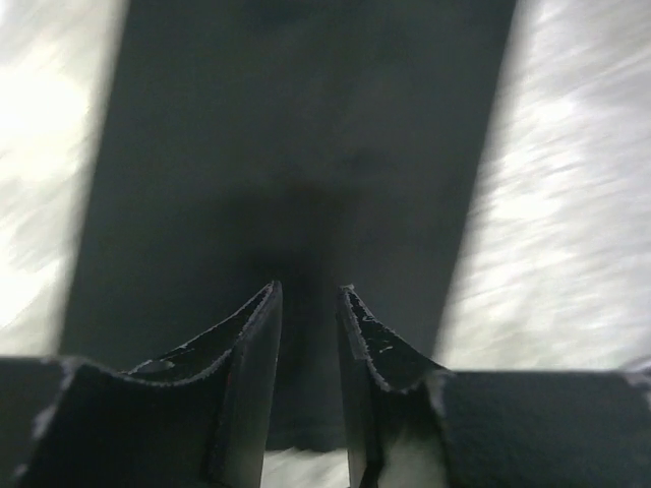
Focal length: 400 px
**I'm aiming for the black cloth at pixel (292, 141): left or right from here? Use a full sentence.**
To line up with the black cloth at pixel (292, 141), the gripper must shift left.

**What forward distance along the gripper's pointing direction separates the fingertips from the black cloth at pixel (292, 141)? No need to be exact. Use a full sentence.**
The gripper's remaining advance to be level with the black cloth at pixel (292, 141) is 88mm.

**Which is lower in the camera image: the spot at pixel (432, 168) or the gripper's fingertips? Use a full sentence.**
The gripper's fingertips are lower in the camera image.

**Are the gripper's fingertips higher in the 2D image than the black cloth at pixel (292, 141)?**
No.

